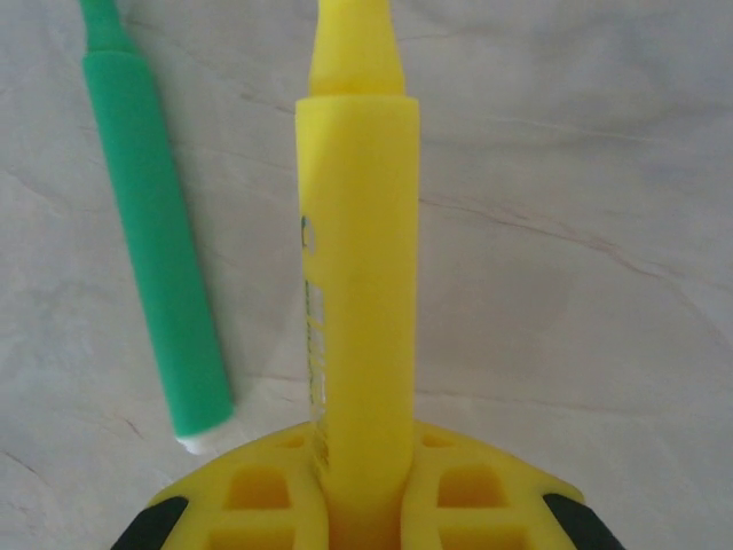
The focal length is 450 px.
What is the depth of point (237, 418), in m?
0.124
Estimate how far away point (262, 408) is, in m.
0.122
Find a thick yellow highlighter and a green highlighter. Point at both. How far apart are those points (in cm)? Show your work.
Thick yellow highlighter: at (357, 123), depth: about 4.8 cm
Green highlighter: at (120, 85), depth: about 10.4 cm
Gap across the image: about 6.2 cm
Depth gap = 10.4 - 4.8 = 5.6 cm
Total distance = sqrt(gap across the image^2 + depth gap^2) = sqrt(6.2^2 + 5.6^2) = 8.4 cm
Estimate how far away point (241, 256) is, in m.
0.117
